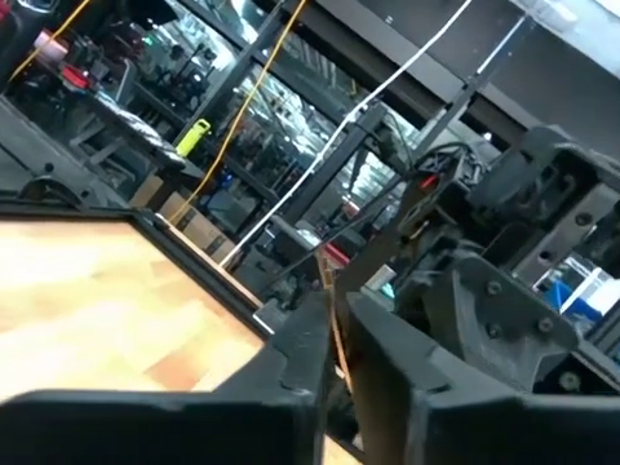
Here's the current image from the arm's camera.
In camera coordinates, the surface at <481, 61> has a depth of 10 feet.
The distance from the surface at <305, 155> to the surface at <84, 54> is 6 feet.
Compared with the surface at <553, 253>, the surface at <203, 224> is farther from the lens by 10 feet.
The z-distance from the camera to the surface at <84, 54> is 7 feet.
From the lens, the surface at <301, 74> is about 11 feet away.
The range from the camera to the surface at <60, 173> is 10 feet.
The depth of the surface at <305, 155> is 11 feet.
